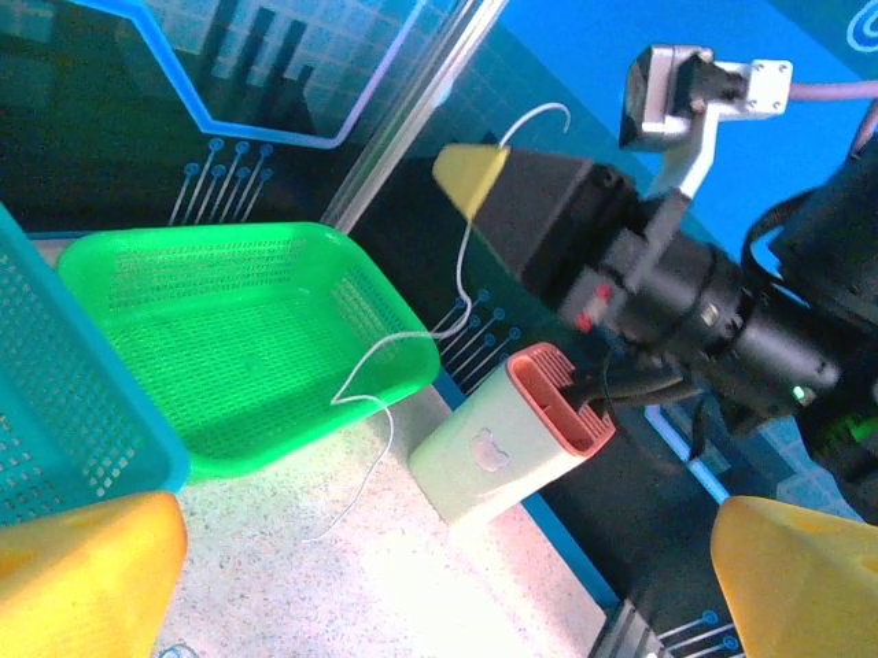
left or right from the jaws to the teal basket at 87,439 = Left.
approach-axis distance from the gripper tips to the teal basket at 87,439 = 25.7 centimeters.
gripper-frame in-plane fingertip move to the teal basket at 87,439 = Left: 28.2 centimeters and down: 19.3 centimeters.
